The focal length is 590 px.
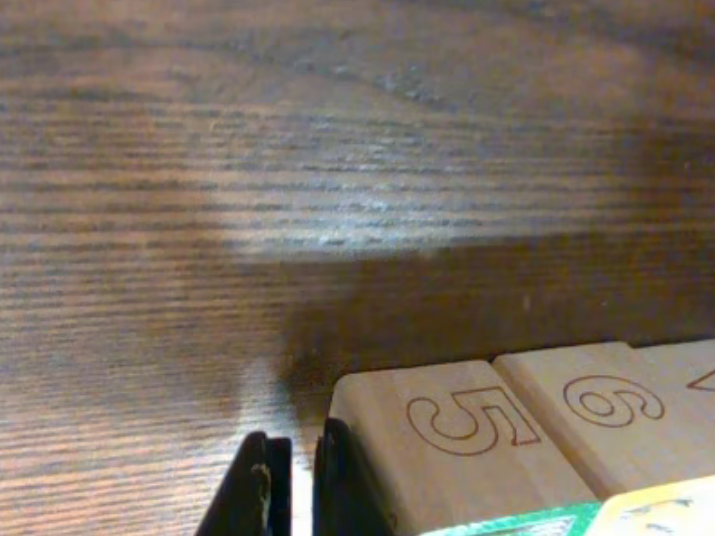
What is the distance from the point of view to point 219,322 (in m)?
0.09

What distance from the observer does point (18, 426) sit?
85mm

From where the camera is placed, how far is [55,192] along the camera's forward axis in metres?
0.07

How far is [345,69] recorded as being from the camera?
7.4 cm

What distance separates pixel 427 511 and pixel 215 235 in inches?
1.86

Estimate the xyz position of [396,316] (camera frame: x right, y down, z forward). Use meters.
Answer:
(0.006, 0.008, 0.100)

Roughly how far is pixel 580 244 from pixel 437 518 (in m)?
0.05

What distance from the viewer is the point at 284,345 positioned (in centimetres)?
9.4

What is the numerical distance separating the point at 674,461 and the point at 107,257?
9.1 cm

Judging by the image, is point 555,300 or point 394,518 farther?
point 555,300

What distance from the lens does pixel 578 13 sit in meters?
0.08

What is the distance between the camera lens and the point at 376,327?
99 millimetres

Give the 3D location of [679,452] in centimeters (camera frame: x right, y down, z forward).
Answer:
(5.1, 2.9, 10.0)

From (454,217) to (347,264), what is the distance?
0.059ft

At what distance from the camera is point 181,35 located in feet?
0.21

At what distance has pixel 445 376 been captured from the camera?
0.11 meters

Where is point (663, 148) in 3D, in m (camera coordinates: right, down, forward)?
(0.049, -0.019, 0.101)

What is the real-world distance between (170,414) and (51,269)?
33 mm

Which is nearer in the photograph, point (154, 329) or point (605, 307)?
point (154, 329)

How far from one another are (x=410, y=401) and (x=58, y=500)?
6.2 centimetres
